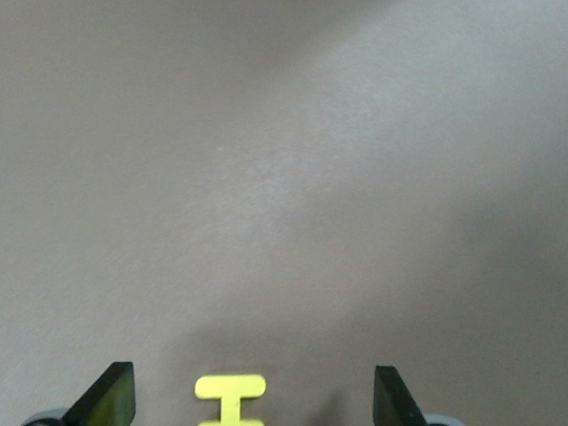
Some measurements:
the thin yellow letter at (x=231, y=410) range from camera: 7.0 inches
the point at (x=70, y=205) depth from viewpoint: 7.7 inches
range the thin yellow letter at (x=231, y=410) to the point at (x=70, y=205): 4.8 inches
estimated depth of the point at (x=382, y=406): 5.2 inches
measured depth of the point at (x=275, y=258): 8.0 inches
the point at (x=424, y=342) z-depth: 8.0 inches
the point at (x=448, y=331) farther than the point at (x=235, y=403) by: 1.1 inches
